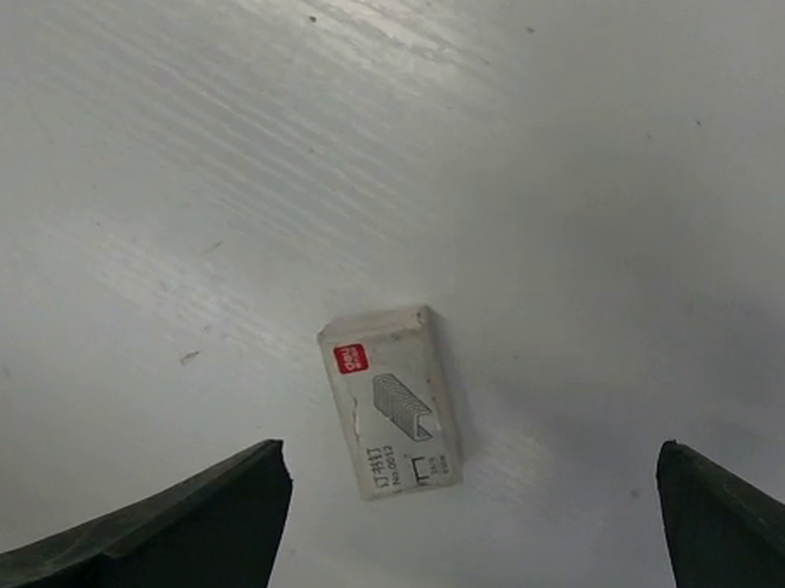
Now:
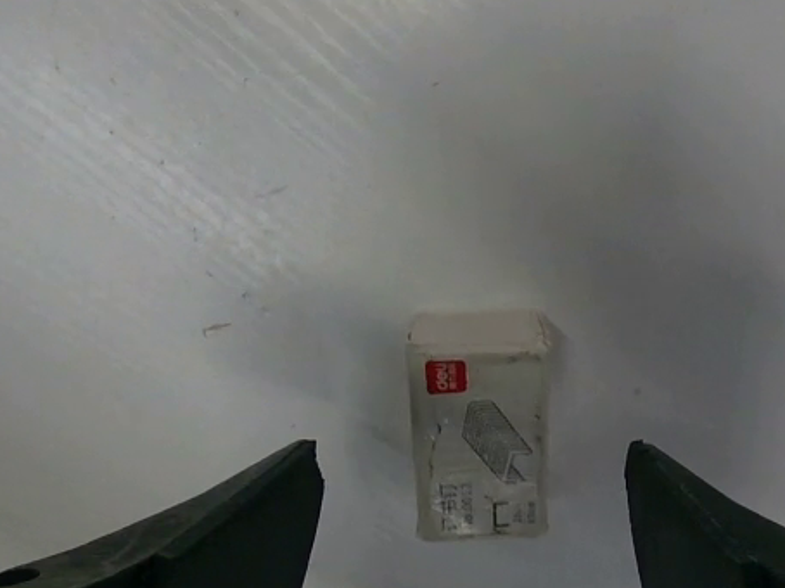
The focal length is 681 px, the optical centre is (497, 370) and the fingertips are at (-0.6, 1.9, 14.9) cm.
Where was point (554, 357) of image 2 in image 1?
[431, 332]
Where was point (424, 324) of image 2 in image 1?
[336, 323]
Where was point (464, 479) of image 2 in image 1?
[385, 443]
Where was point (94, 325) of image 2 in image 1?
[101, 369]
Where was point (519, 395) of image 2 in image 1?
[410, 365]
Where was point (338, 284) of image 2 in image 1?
[271, 307]
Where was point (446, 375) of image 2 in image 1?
[351, 357]
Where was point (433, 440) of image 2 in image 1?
[353, 413]
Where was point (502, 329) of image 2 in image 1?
[390, 317]
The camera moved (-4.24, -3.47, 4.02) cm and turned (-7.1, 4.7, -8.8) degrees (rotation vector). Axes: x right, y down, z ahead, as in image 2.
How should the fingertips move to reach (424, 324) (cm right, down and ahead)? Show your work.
In image 1: (336, 323)
Lens distortion: small
With the camera's turn undone = (336, 323) rotated by (7.1, -4.7, 8.8) degrees = (288, 205)
Parallax in x = 288 - 424 = -136 px
Pixels from centre = 288 - 497 = -209 px
Depth = (focal length * move right - pixels from centre * move ahead) / parallax = (681 * (-4.24) - (-209) * 4.02) / (-136) = (-2887.44 - (-840.18)) / (-136) = -2047.26 / (-136) = 15.1 cm
Right of the camera = (x - centre x) * depth / focal length = (424 - 497) * 15.1 / 681 = -1.6 cm
Down from the camera = (y - centre y) * depth / focal length = (324 - 370) * 15.1 / 681 = -1.0 cm
From the fingertips = (right, down, depth) - fingertips = (-1.6, -1.0, 15.1) - (-0.6, 1.9, 14.9) = (-1.0, -2.9, 0.2) cm
Would the fingertips close on that exact spot? no
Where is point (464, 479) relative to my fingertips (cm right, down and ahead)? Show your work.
In image 1: (385, 443)
Lens distortion: small
With the camera's turn undone = (385, 443) rotated by (7.1, -4.7, 8.8) degrees = (324, 337)
Parallax in y = 337 - 479 = -142 px
Pixels from centre = 337 - 370 = -33 px
Depth = (focal length * move down - pixels from centre * move ahead) / parallax = (681 * (-3.47) - (-33) * 4.02) / (-142) = (-2363.07 - (-132.66)) / (-142) = -2230.41 / (-142) = 15.7 cm
Right of the camera = (x - centre x) * depth / focal length = (464 - 497) * 15.7 / 681 = -0.8 cm
Down from the camera = (y - centre y) * depth / focal length = (479 - 370) * 15.7 / 681 = 2.5 cm
From the fingertips = (right, down, depth) - fingertips = (-0.8, 2.5, 15.7) - (-0.6, 1.9, 14.9) = (-0.2, 0.6, 0.8) cm
Would the fingertips close on that exact spot? yes
